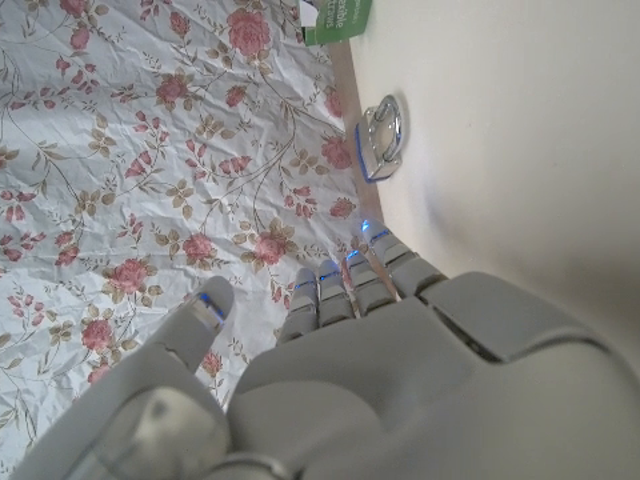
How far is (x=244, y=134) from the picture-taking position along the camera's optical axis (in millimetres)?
550

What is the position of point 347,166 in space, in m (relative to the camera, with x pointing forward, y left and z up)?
(0.559, -0.052, 0.127)

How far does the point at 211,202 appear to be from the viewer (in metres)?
0.532

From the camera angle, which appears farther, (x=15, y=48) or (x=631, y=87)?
(x=15, y=48)

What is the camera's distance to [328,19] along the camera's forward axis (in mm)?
248

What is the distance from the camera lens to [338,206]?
0.547 m

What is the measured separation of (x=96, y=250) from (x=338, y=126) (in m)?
0.469

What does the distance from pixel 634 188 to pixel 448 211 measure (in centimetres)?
10.6

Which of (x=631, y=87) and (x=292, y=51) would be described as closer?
(x=631, y=87)

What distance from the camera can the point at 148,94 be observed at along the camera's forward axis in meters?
0.559

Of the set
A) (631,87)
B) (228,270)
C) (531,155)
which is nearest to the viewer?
(631,87)

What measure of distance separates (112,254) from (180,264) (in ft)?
0.382

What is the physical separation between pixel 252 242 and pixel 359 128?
0.308 metres

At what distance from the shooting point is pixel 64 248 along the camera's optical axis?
0.515 meters

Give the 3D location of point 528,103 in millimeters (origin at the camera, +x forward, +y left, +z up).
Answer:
(106, -75, 45)

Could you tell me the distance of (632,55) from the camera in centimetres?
7.2

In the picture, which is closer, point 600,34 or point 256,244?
point 600,34

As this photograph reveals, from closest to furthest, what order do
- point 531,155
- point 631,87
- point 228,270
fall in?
point 631,87 < point 531,155 < point 228,270

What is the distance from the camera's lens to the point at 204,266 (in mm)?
513

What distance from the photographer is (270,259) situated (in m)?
0.517

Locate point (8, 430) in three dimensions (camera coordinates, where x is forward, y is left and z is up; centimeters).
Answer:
(48.8, 50.3, -28.3)

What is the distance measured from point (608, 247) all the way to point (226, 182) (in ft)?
1.719

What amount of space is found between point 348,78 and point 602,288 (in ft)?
1.234
